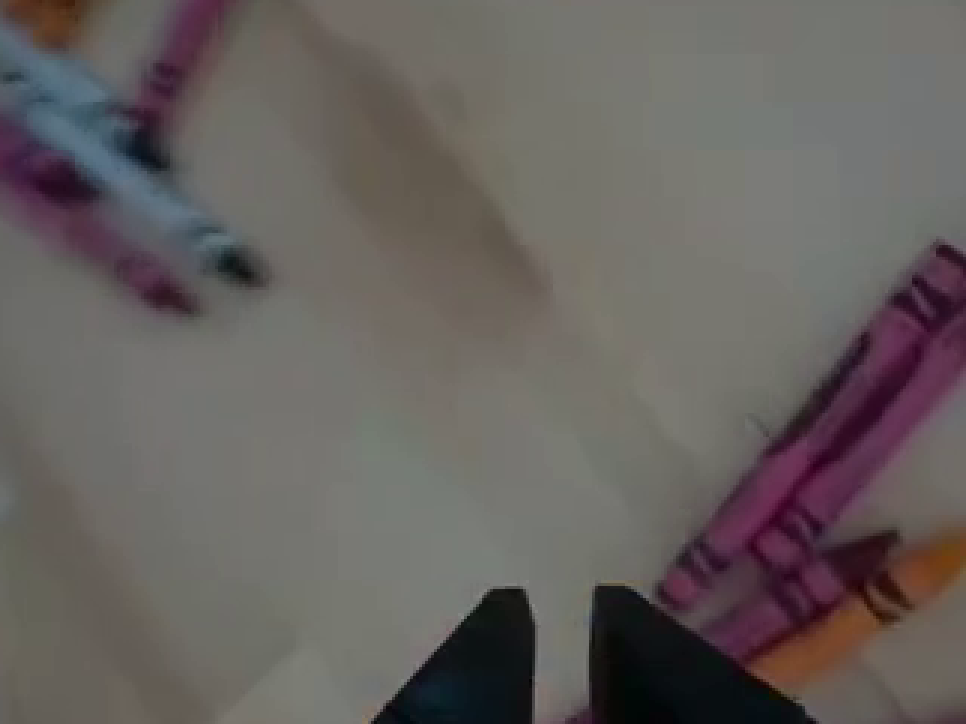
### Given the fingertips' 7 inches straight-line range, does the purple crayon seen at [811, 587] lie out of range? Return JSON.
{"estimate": false}

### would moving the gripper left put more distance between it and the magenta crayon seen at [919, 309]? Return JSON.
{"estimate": true}

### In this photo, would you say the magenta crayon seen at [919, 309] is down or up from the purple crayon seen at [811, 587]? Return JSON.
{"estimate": "up"}

